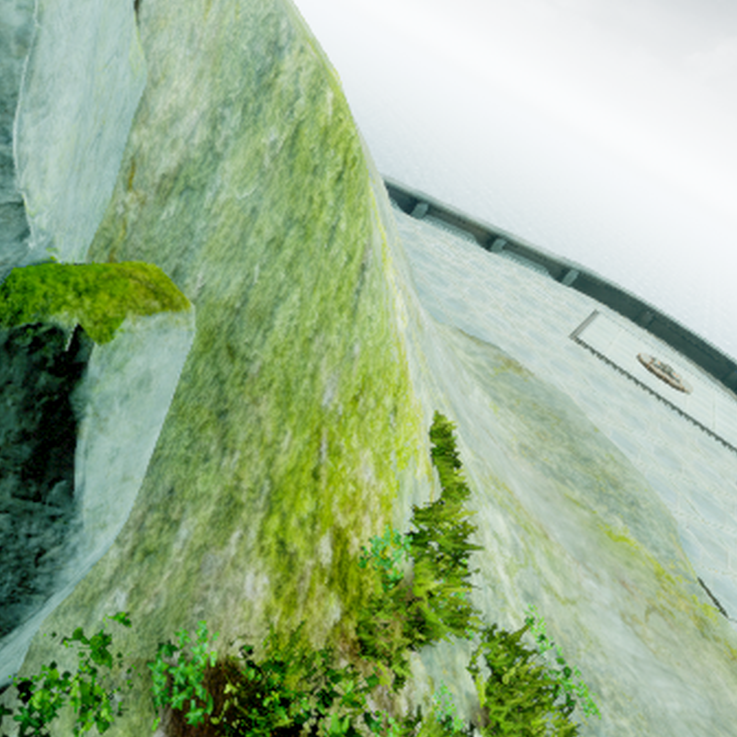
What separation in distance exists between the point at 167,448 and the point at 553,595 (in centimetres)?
681

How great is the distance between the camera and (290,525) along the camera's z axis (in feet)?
18.4

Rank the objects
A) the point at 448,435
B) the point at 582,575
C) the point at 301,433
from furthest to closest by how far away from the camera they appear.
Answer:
the point at 582,575 > the point at 448,435 > the point at 301,433

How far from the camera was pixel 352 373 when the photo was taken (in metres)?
5.99

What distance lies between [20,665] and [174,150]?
10.8ft

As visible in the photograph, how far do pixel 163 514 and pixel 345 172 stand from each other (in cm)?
283

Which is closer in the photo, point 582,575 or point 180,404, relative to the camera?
point 180,404

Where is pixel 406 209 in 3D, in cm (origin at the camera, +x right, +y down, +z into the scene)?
(131, -604, 2627)

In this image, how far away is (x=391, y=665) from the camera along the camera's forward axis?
21.2ft

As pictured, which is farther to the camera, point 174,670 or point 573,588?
point 573,588

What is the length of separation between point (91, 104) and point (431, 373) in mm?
8468

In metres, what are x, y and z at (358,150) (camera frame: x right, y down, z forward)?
(-0.09, -1.70, 5.30)

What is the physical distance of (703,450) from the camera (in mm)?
21499

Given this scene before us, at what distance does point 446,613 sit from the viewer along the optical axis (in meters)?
6.82

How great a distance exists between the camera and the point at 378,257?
646 cm

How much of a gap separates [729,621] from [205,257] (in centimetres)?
1255

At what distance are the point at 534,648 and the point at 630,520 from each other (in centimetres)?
555

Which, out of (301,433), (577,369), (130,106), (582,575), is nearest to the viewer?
(130,106)

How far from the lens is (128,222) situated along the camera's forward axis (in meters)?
4.27

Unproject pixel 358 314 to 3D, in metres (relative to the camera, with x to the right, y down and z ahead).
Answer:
(-0.11, -0.48, 5.96)

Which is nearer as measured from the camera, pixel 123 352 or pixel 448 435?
pixel 123 352

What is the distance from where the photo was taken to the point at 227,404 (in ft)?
16.7

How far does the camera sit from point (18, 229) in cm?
242
